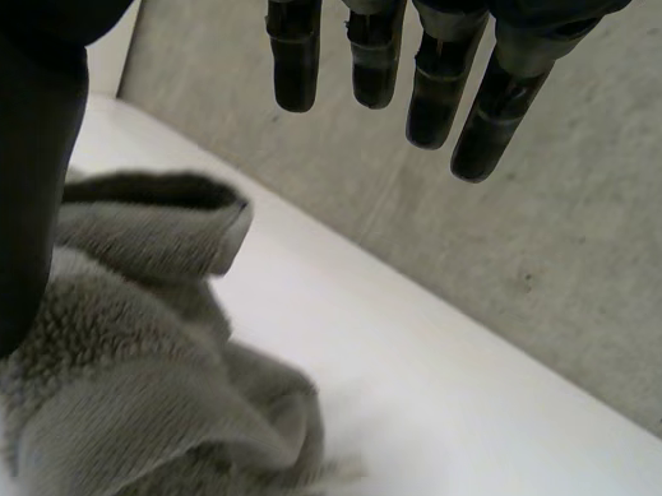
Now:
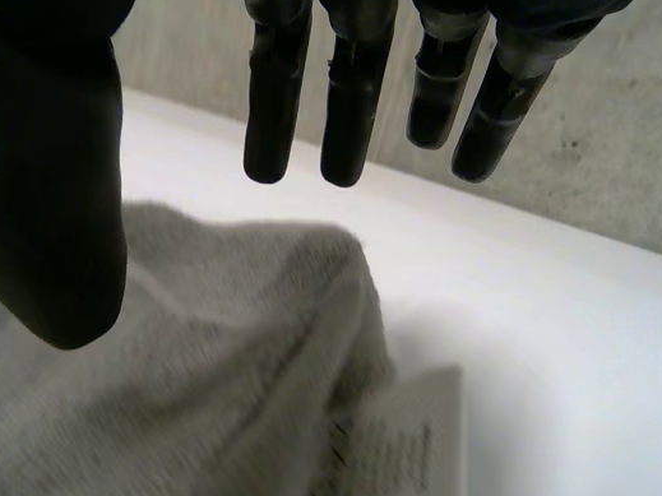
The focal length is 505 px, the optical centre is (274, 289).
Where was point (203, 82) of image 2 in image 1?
[218, 130]
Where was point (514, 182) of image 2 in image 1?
[473, 295]
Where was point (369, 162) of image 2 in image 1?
[353, 243]
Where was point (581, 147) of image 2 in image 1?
[532, 280]
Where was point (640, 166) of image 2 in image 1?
[577, 310]
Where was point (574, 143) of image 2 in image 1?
[528, 276]
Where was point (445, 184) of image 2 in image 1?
[414, 279]
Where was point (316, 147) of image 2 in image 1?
[309, 218]
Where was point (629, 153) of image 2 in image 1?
[570, 297]
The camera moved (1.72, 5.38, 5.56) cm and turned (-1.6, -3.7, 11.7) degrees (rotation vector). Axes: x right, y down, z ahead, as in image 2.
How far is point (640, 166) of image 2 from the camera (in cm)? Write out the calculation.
Match in image 1: (577, 310)
Lens distortion: small
Without the rotation = (577, 310) rotated by (1.6, 3.7, -11.7) degrees = (620, 229)
Shift in y = 229 − 166 = 63 px
Pixels from centre = 229 − 289 = -60 px
Depth = (focal length × move down − pixels from centre × move ahead) ÷ shift = (505 × 5.38 − (-60) × 5.56) ÷ 63 = (2716.9 − (-333.6)) ÷ 63 = 3050.5 ÷ 63 = 48.4 cm
